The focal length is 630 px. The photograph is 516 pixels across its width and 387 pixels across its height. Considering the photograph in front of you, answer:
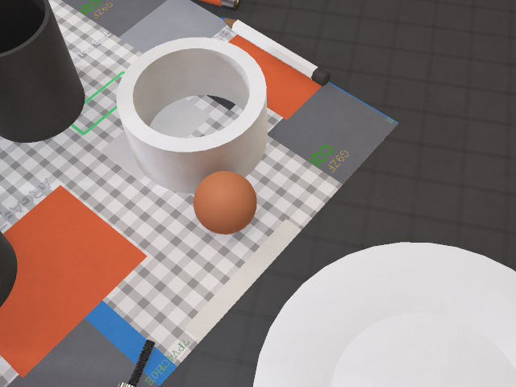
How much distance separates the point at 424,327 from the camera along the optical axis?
1.194 ft

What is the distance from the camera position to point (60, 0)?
0.527 meters

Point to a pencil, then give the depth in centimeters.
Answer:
(279, 52), 47.5 centimeters

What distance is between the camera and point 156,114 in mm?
457

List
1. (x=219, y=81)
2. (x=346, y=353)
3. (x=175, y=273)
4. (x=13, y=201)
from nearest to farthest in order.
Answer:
(x=346, y=353)
(x=175, y=273)
(x=13, y=201)
(x=219, y=81)

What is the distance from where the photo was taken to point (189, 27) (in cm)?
50.5

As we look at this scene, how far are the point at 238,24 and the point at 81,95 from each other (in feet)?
0.435

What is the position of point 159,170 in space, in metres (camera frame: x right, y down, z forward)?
(-0.064, -0.015, 0.407)

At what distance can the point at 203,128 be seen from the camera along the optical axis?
0.451 meters

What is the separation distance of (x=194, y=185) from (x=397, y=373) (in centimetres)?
17.1

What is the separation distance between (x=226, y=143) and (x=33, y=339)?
0.535 feet

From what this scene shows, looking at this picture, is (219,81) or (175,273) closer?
(175,273)

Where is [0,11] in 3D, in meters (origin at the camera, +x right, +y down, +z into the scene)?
(-0.177, -0.125, 0.433)

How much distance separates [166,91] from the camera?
451 mm

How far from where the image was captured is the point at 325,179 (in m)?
0.424

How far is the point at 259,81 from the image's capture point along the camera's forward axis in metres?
0.409

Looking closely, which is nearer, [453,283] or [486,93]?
[453,283]

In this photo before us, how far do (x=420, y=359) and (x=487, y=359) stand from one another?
0.037m
